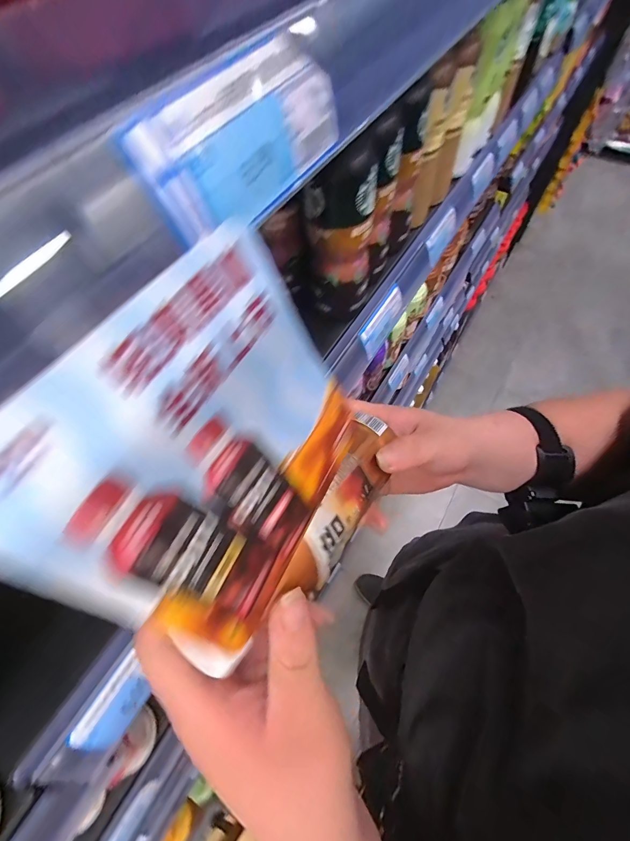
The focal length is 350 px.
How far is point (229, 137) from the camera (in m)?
0.109
